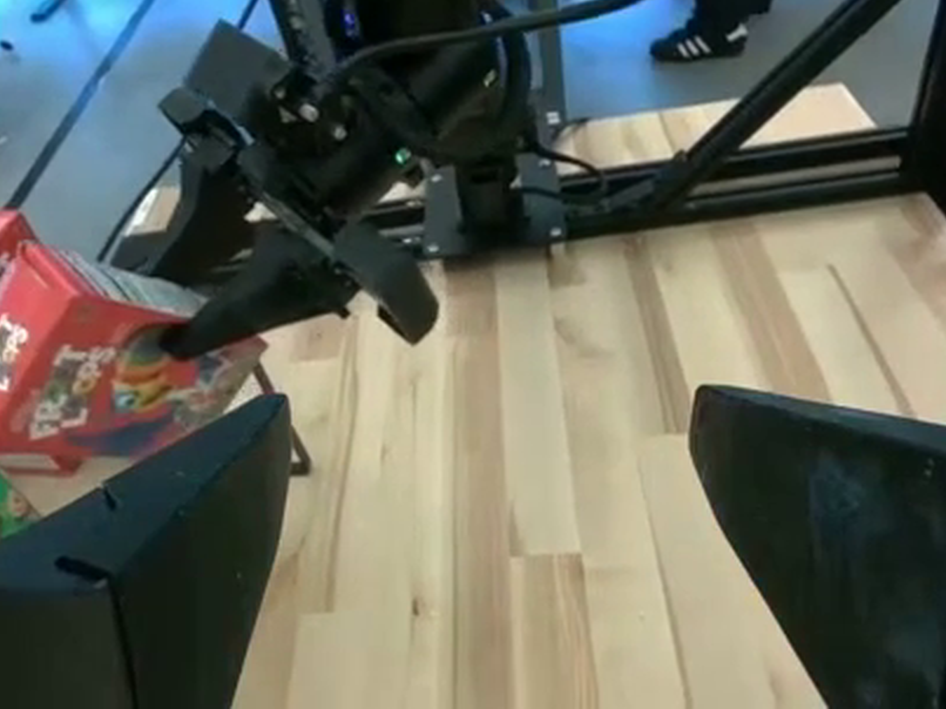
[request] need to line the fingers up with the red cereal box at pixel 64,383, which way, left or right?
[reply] Left
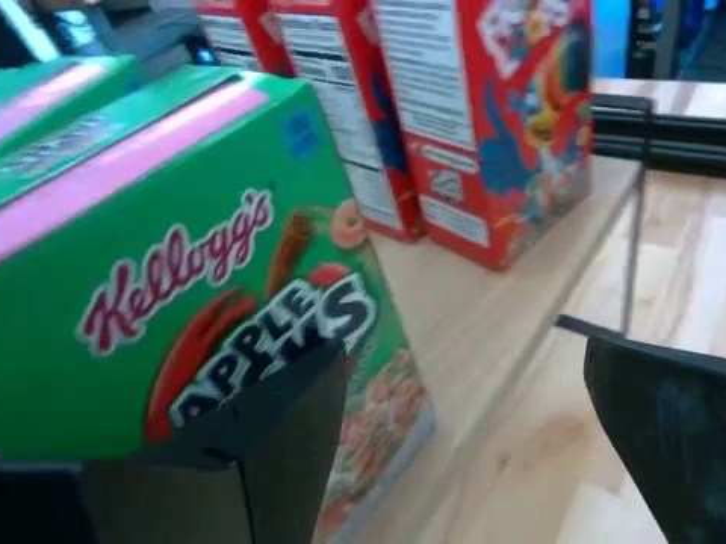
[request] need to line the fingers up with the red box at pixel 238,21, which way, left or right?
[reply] Left
